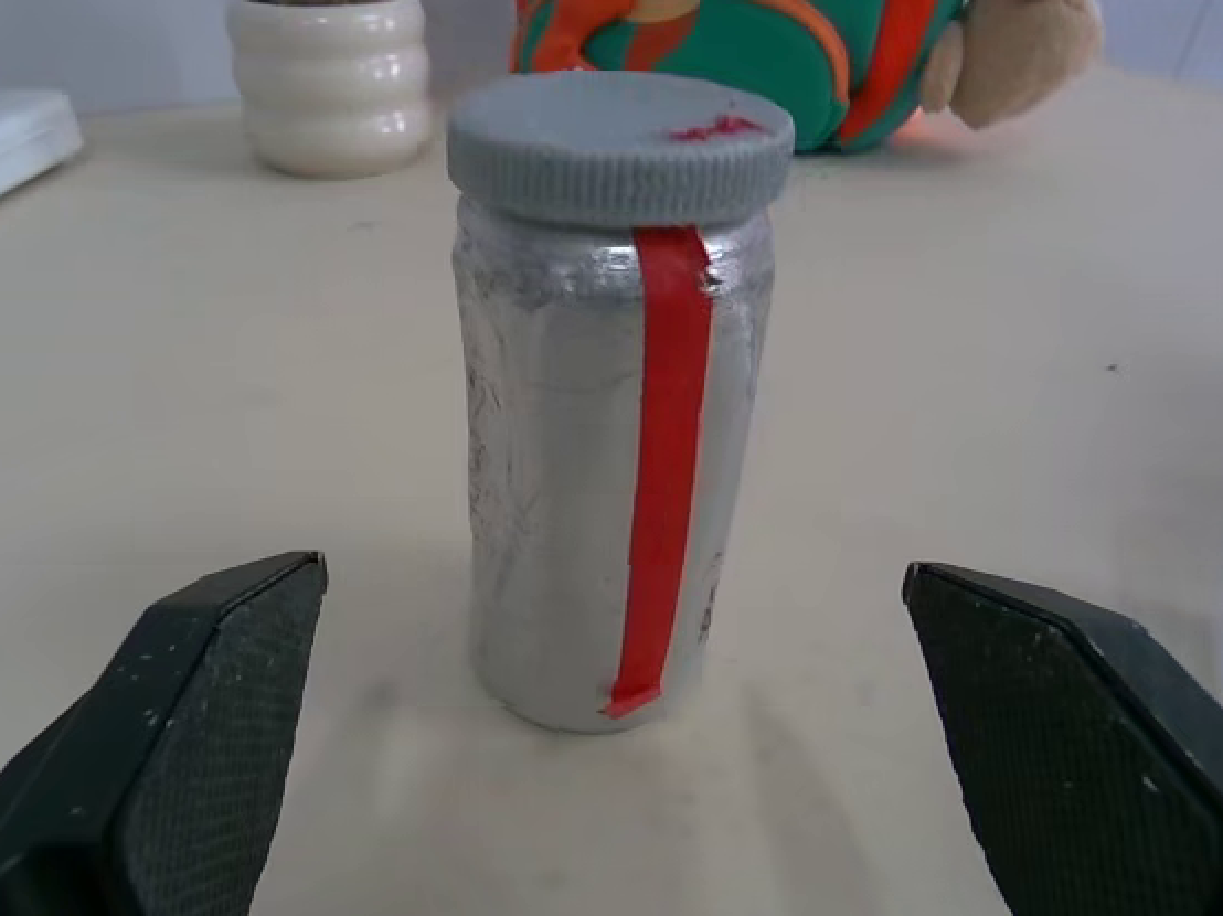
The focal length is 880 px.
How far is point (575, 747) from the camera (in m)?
0.16
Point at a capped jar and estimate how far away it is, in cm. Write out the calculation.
Location: (610, 473)
Opposite edges: (466, 402), (753, 402)
Size in pixels = 753 − 466 = 287 px
Real size ≈ 4.5 cm
Distance = focal length × real size / size in pixels = 880 × 4.5 / 287 = 13.8 cm
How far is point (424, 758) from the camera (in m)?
0.16
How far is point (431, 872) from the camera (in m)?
0.14
